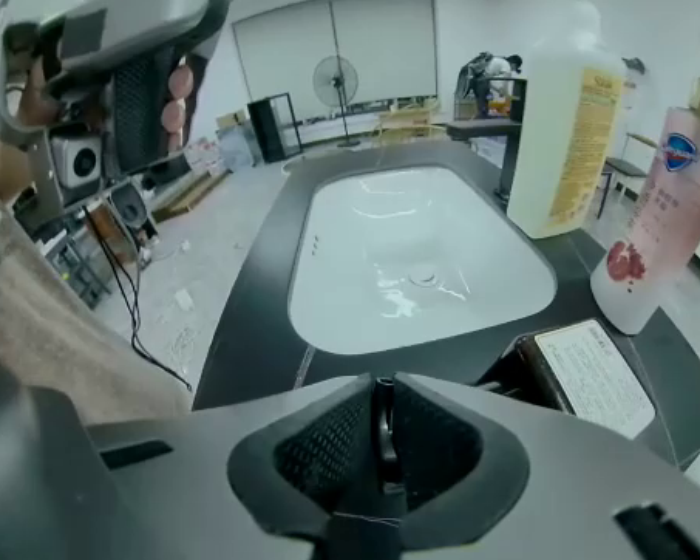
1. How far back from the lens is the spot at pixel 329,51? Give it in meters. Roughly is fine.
3.1 metres.
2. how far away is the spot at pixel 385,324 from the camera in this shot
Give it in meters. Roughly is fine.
0.2 metres.
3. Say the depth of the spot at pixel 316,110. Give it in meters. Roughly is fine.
3.7 metres.
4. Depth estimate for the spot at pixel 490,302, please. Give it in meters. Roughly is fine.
0.2 metres.
